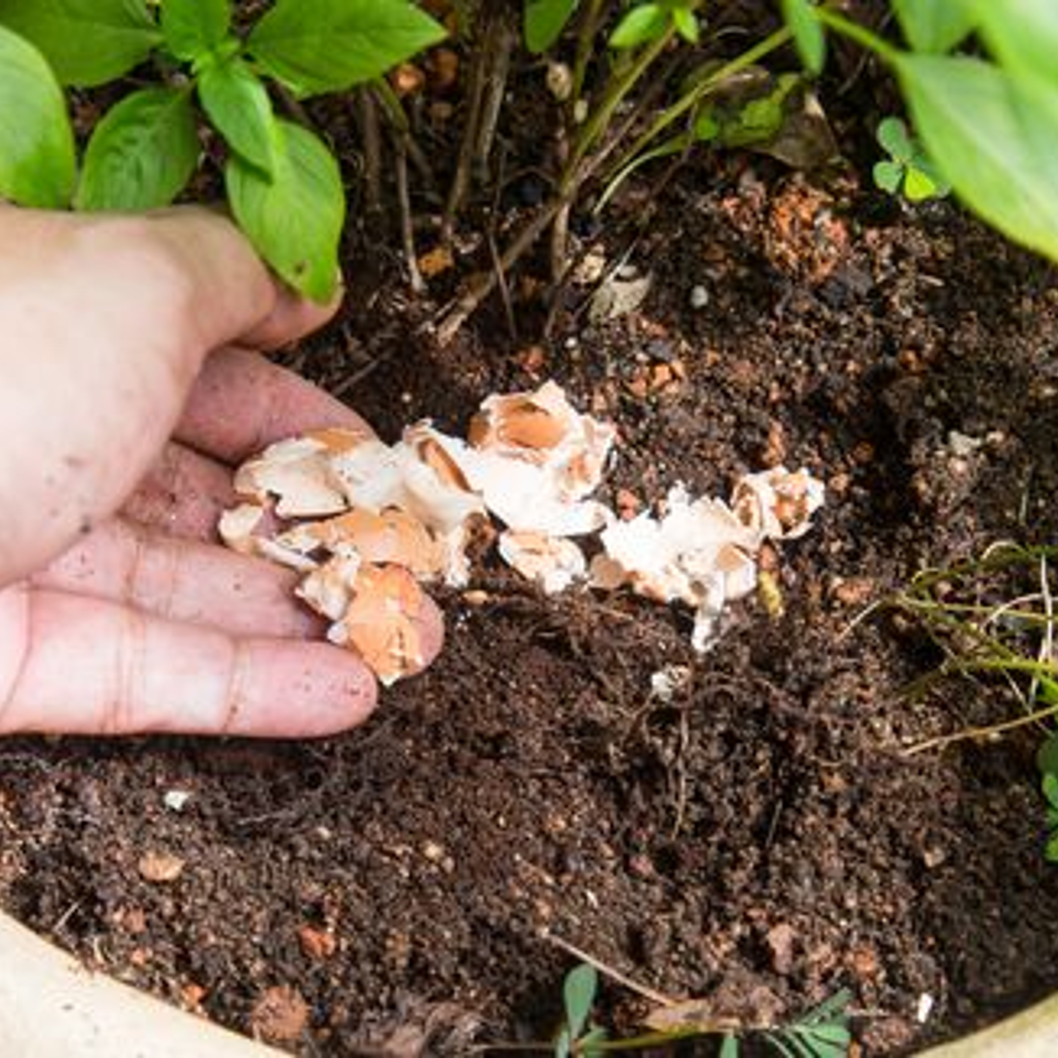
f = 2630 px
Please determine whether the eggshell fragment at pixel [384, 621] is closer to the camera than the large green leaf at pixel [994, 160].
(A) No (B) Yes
A
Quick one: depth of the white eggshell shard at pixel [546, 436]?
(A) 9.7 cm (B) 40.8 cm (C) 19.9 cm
B
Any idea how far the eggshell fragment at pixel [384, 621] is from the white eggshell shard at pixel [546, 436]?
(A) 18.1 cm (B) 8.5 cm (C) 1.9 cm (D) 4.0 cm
D
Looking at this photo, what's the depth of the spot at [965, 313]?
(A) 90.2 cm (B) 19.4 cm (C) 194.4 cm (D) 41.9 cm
D
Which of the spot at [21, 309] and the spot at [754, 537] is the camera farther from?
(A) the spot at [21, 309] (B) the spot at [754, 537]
B
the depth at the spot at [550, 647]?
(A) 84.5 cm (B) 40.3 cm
B
